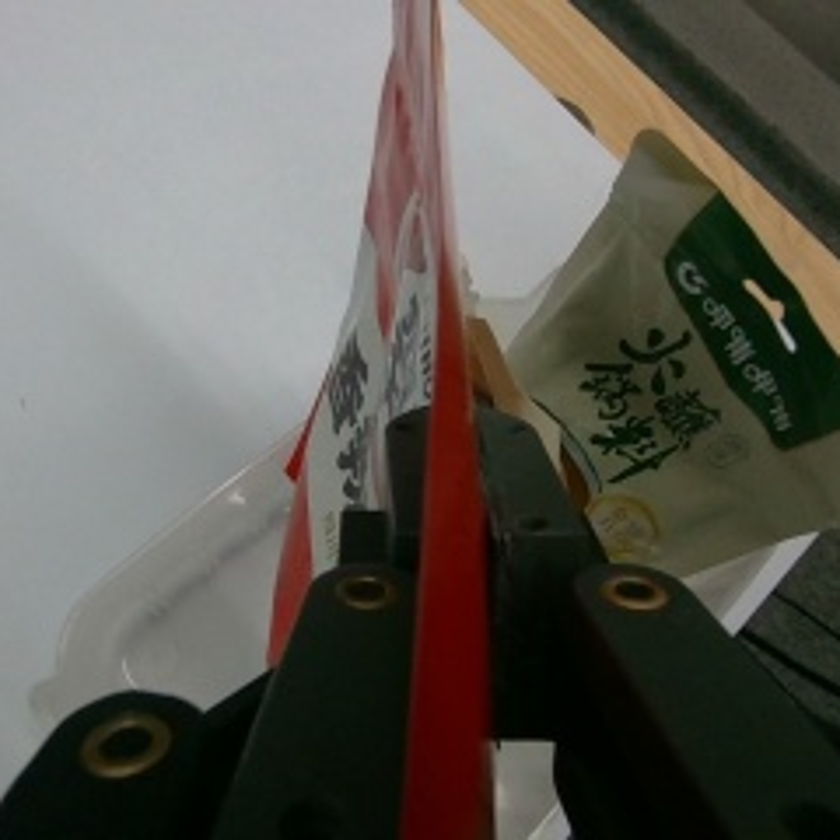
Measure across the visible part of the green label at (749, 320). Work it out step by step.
Real size ~ 7.1 cm
Edges: (685, 232), (831, 433)
Apparent size = sqrt((831 - 685)**2 + (433 - 232)**2) = 248 px
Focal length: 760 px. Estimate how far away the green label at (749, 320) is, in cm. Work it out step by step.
Distance = focal length * real size / apparent size = 760 * 7.1 / 248 = 21.8 cm
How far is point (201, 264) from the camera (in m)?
0.356
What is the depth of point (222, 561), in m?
0.310
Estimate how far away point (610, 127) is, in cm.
45.9
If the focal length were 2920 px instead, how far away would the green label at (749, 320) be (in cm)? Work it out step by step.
Distance = focal length * real size / apparent size = 2920 * 7.1 / 248 = 83.6 cm
